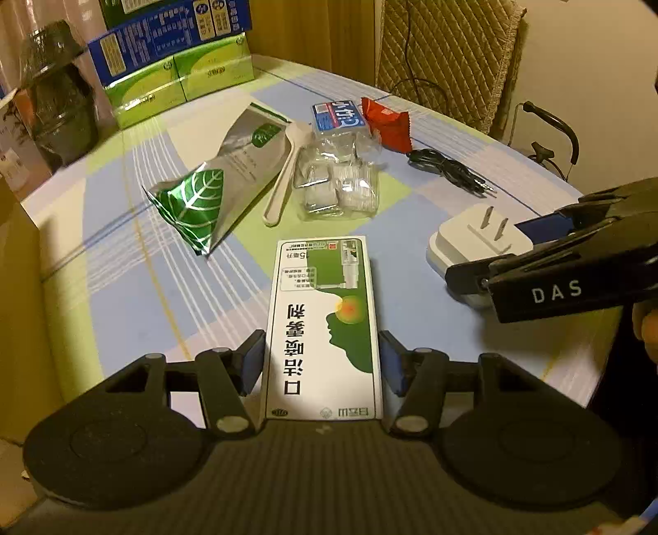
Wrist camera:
Is it the case that pixel (x=498, y=53) is closer to the camera than pixel (x=428, y=498)? Return a boolean. false
What's the distance from my viewpoint to pixel (x=556, y=311) (centimetres)? Round it. Just the number. 9
For pixel (x=429, y=14) and pixel (x=414, y=257), which is farther from the camera? pixel (x=429, y=14)
For this image, determine the depth of pixel (x=305, y=173). (Unit: centimetres) Round it. Just the number. 27
How far from the camera would you say pixel (x=286, y=446) is (centimetres)? Round it. Just the number. 5
